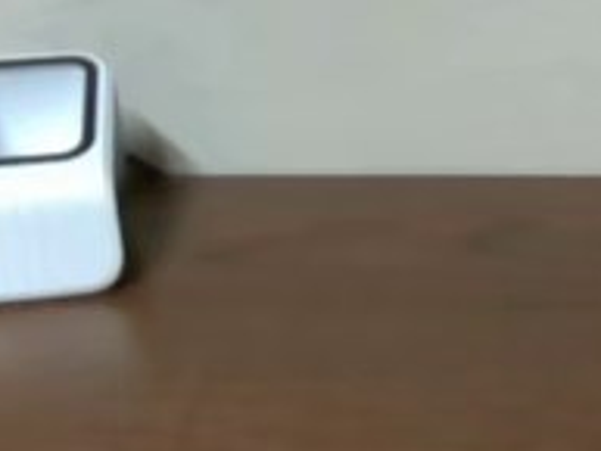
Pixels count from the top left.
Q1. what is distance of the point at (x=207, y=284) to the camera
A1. 20.0in

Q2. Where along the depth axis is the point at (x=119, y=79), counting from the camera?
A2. 24.2in

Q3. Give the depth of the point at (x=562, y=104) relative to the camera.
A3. 22.7in

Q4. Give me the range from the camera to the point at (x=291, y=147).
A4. 24.2in

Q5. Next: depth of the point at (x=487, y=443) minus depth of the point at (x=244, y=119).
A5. -9.4in

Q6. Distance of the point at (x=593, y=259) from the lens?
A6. 19.6in

